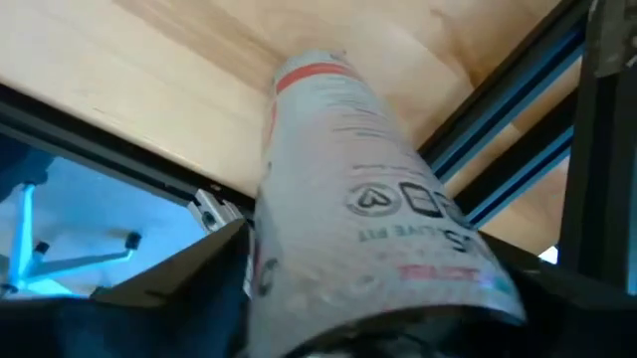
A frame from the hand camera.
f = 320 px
1. Let me know the depth of pixel column 451, row 285.
5.6 centimeters
2. Find the distance between pixel column 42, row 72 and the camera.
16.7 centimeters
3. I want the one farther from the camera, pixel column 526, row 212 or pixel column 624, row 233.
Pixel column 526, row 212
4. Depth reading at pixel column 549, row 243?
27.8 centimeters
